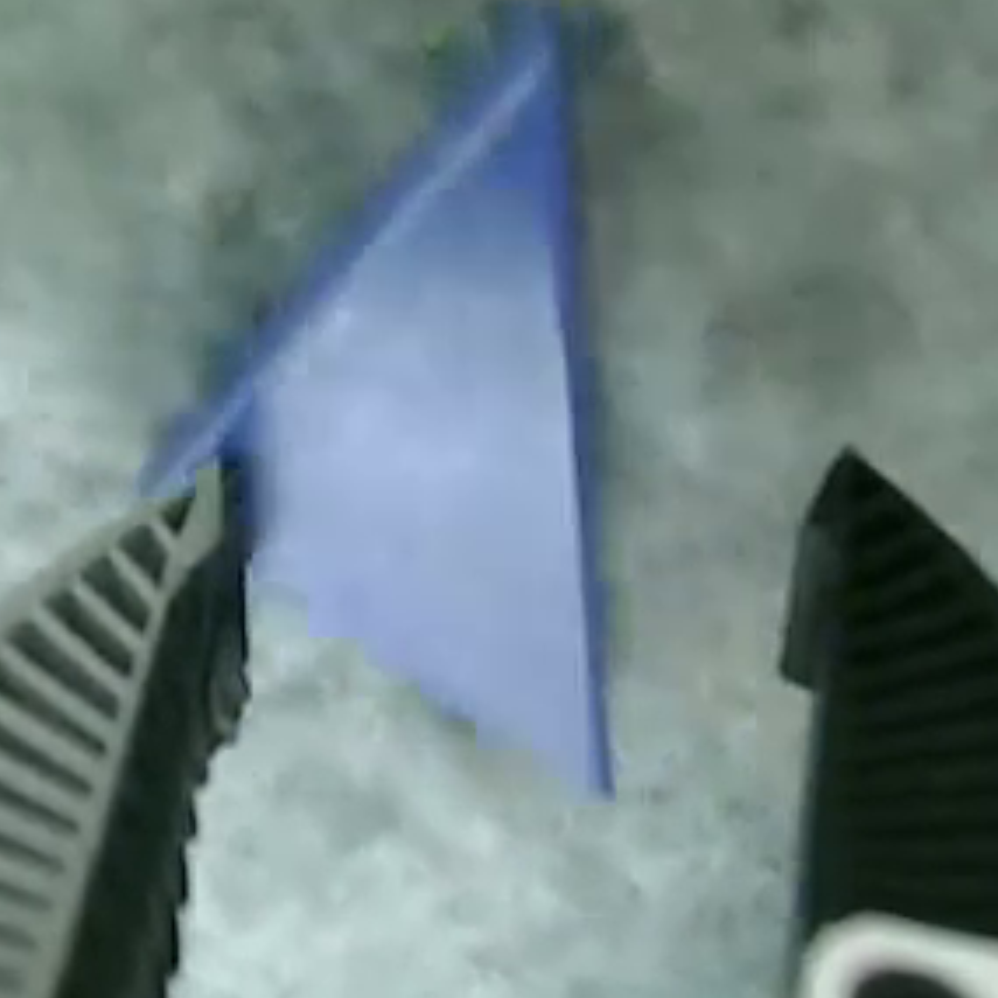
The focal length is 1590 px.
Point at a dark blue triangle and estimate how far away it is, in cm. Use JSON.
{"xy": [428, 432], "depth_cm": 12.1}
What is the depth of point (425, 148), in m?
0.11
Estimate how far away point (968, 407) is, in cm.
13.0
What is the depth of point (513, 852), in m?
0.15
